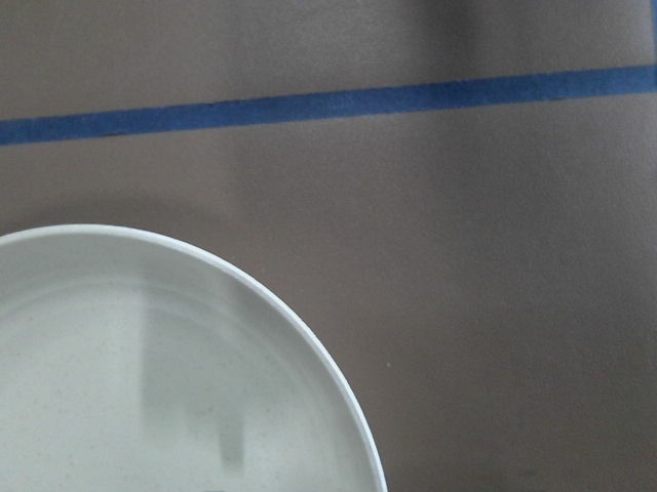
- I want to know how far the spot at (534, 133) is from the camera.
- ~17.4 cm
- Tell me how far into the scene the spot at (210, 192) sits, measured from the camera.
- ~18.1 cm
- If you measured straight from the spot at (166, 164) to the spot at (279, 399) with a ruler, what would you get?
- ~9.8 cm
